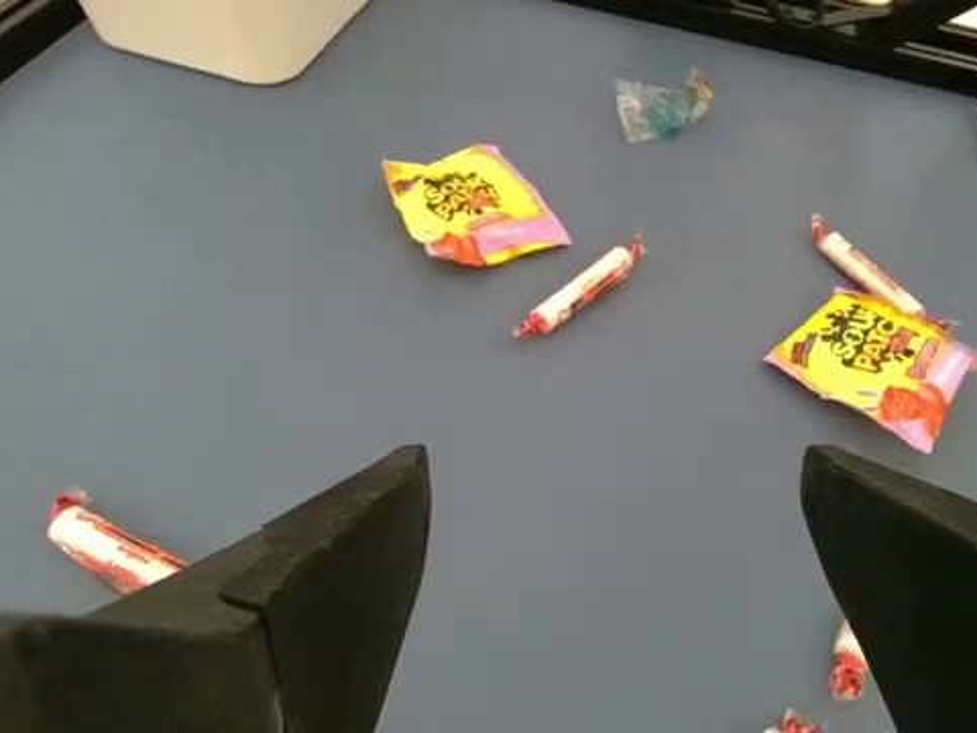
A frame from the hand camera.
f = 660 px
### Estimate the left/right move needed to align the gripper with the yellow packet at (481, 220). Answer in centimeters. Count right as positive.
-5

### For alignment with the white bin at (251, 41), what lateral step should the arm take in centimeters? Positive means right.
-18

### Would you say the end effector should go up or down, in its camera view, to point directly at the white bin at (251, 41)?
up

### How far forward must the end effector still travel before its fingertips come level with the yellow packet at (481, 220) in centimeters?
23

